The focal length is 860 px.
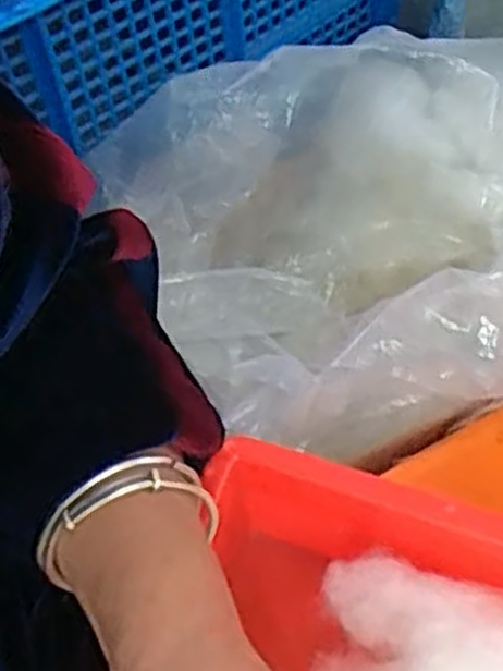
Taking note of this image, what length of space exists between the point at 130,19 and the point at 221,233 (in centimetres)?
18.7

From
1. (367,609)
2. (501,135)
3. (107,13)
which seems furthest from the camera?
(501,135)

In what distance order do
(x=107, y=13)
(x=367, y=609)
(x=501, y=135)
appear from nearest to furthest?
(x=367, y=609), (x=107, y=13), (x=501, y=135)

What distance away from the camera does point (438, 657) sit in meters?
0.354

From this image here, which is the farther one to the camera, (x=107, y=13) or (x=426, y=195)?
(x=426, y=195)

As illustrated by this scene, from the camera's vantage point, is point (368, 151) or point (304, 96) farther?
point (368, 151)

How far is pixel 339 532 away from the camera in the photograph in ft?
1.397

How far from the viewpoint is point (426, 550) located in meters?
0.391

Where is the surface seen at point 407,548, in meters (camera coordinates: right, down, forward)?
(0.071, 0.095, 0.399)

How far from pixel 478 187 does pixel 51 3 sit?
357mm

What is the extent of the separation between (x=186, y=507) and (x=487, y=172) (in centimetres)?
45.9

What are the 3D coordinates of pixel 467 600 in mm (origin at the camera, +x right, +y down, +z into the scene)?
(91, 110, 371)

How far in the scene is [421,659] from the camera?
35.4 cm

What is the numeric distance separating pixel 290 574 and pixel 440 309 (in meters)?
0.226

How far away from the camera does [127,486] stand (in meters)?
0.323

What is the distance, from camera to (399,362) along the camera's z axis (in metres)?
0.566

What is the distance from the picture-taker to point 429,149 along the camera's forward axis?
0.678 m

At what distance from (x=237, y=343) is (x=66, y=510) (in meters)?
0.329

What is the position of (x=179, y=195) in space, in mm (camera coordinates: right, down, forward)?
(-52, -102, 621)

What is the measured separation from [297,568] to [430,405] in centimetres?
19.3

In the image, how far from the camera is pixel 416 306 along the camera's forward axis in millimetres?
599

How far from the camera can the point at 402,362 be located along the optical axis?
0.567 metres

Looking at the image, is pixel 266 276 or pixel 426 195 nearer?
pixel 266 276
